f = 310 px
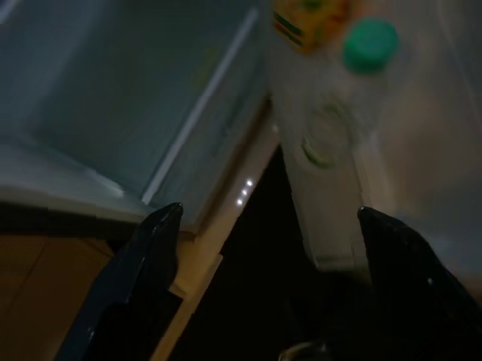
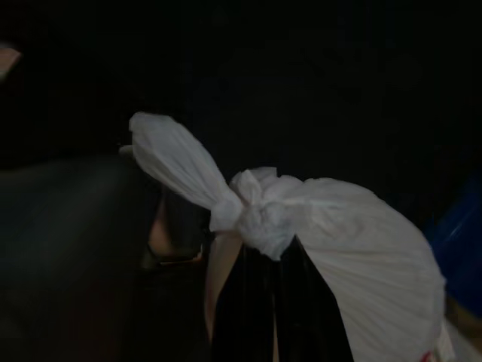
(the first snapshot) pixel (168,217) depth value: 9.3 cm
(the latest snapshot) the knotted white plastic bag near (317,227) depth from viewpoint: 12.0 cm
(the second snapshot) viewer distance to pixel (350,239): 12.5 cm
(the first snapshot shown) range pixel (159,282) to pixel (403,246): 6.8 cm
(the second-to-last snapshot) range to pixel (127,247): 8.1 cm
